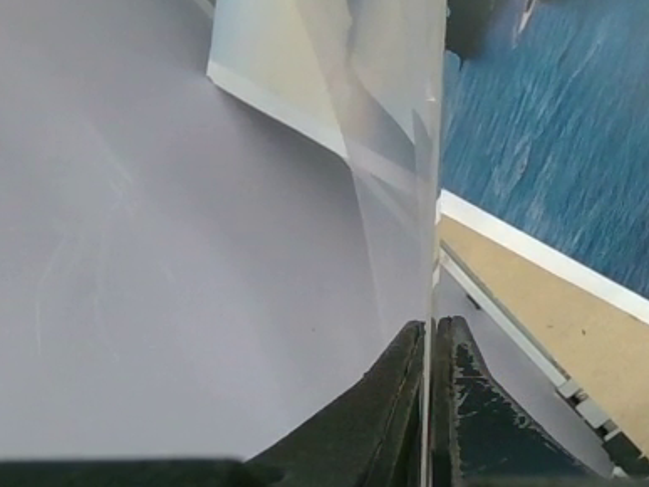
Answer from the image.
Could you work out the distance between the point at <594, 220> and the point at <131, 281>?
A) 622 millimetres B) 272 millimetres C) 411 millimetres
B) 272 millimetres
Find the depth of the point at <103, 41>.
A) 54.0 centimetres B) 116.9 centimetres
A) 54.0 centimetres
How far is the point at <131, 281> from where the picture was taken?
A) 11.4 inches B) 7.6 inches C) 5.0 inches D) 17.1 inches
D) 17.1 inches
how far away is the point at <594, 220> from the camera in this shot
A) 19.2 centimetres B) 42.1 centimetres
B) 42.1 centimetres
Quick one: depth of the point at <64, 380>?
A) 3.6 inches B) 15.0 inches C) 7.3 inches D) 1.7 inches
B) 15.0 inches
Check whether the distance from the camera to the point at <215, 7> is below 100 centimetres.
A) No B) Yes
B) Yes
